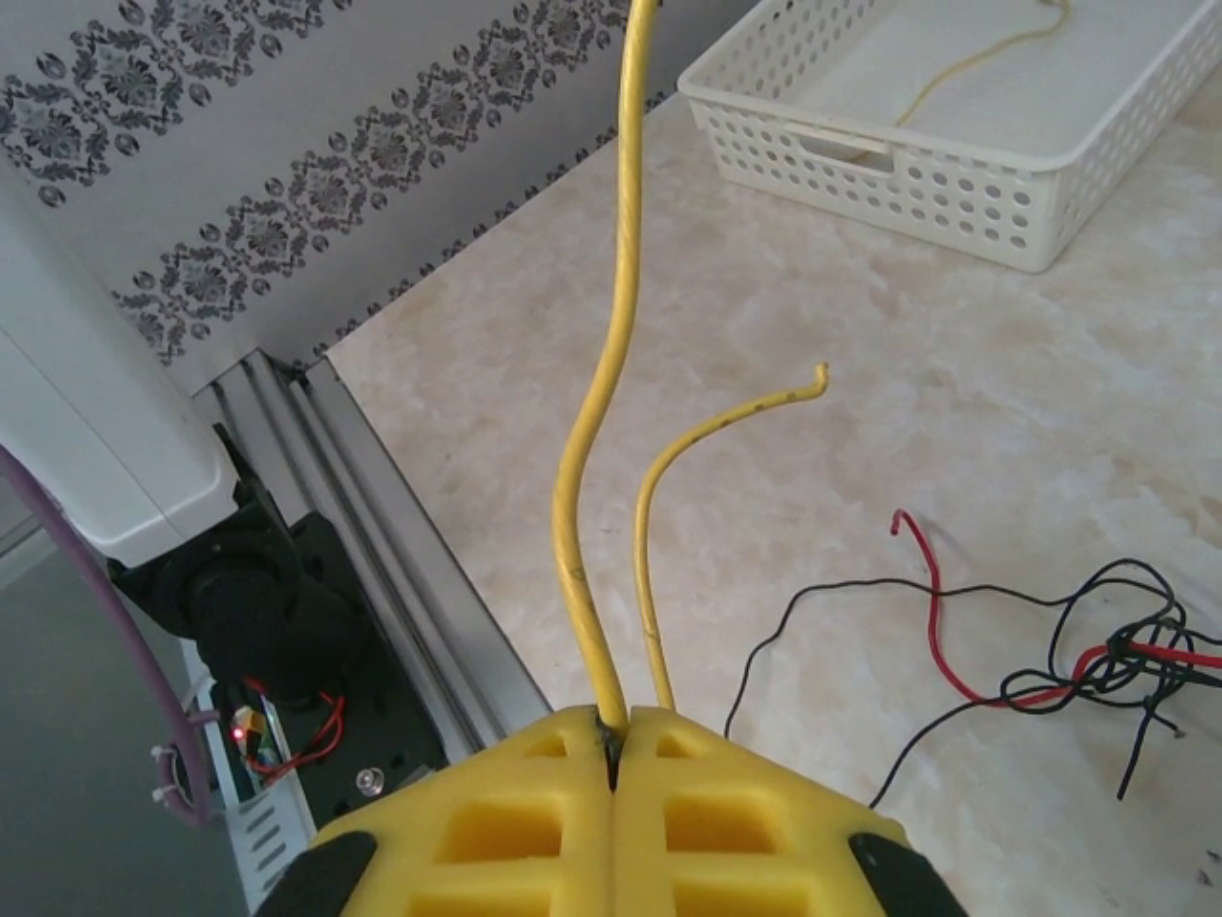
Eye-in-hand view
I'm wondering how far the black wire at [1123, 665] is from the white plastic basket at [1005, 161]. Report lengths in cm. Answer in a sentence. A straight line from the white plastic basket at [1005, 161] to the black wire at [1123, 665] would be 23.1 cm long.
